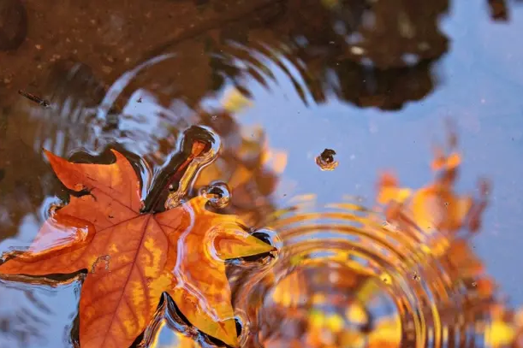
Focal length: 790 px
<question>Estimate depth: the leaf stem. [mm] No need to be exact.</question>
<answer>That's 426 millimeters.</answer>
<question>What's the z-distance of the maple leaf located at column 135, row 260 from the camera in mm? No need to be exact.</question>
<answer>I'd estimate 389 millimeters.</answer>
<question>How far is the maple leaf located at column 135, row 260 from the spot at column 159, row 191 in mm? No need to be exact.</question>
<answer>Approximately 49 millimeters.</answer>
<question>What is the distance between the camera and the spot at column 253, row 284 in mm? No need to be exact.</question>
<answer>Looks like 419 millimeters.</answer>
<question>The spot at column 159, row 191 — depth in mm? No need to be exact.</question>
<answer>Maybe 422 millimeters.</answer>
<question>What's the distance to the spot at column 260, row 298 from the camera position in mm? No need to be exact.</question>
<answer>About 419 millimeters from the camera.</answer>
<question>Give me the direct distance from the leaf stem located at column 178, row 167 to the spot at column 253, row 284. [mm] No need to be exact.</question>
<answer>The distance is about 75 millimeters.</answer>
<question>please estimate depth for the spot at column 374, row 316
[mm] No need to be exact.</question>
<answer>The spot at column 374, row 316 sits about 419 millimeters away.</answer>
